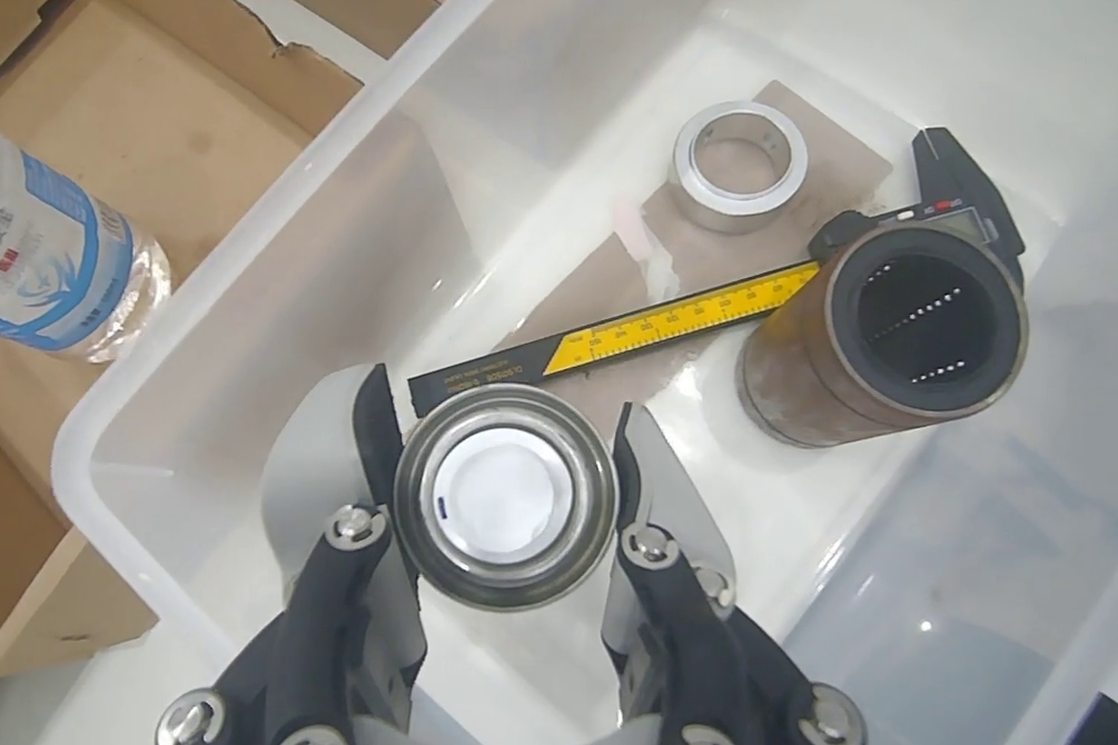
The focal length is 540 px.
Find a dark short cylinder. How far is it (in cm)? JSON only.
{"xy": [910, 329], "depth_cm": 15.2}
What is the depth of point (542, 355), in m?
0.201
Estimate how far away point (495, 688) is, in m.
0.189
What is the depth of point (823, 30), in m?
0.215
